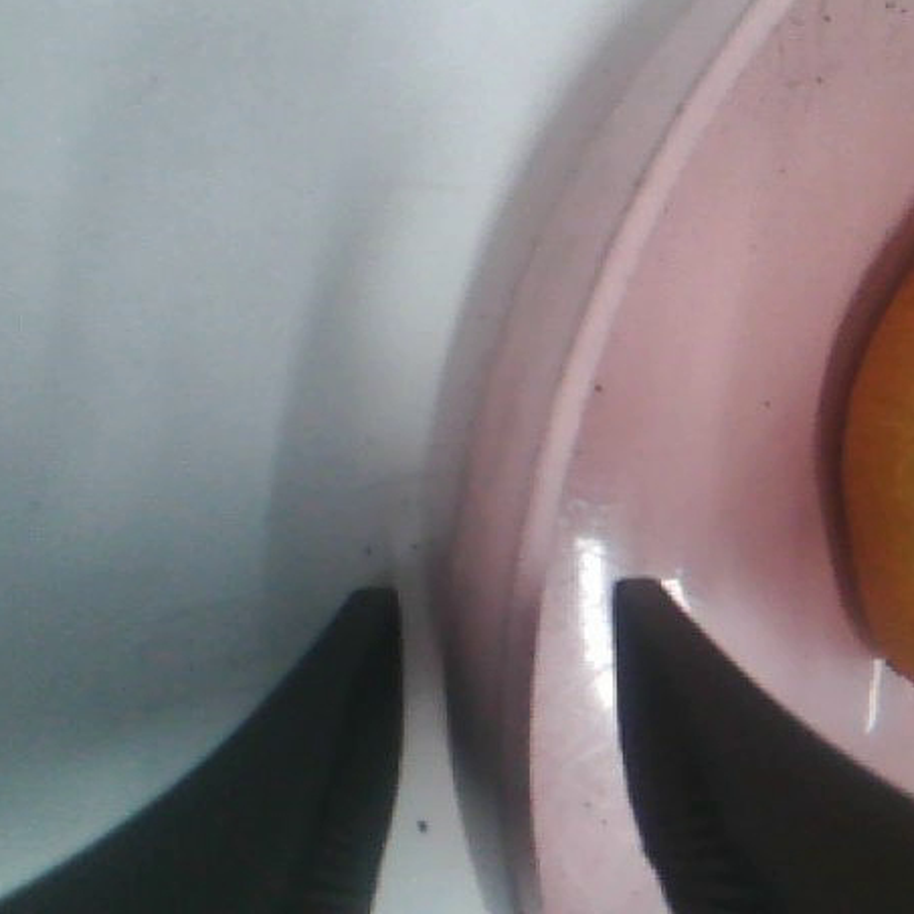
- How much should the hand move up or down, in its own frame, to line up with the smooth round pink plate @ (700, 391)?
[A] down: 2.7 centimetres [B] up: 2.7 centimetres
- B
